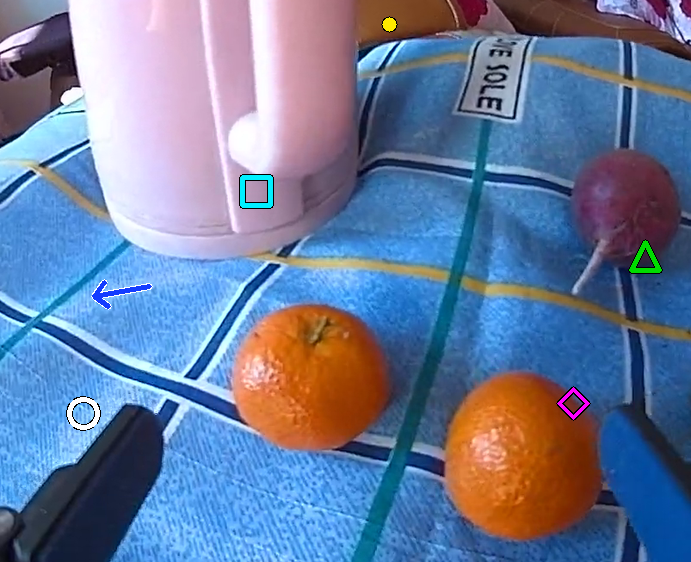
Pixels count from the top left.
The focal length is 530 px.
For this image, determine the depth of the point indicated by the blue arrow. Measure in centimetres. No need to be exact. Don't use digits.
twenty-one centimetres
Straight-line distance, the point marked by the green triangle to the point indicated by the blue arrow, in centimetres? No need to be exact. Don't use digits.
twenty-four centimetres
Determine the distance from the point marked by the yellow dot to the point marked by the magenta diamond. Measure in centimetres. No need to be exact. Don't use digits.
one hundred two centimetres
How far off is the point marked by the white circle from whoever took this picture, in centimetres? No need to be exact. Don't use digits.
seventeen centimetres
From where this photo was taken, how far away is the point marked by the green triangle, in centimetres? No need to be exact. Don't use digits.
twenty centimetres
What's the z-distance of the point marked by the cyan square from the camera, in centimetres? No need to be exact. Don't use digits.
twenty-one centimetres
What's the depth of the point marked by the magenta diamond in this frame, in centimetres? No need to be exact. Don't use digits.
thirteen centimetres
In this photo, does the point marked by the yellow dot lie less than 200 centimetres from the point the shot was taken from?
yes
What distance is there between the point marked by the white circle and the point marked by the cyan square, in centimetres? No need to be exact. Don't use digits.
eleven centimetres
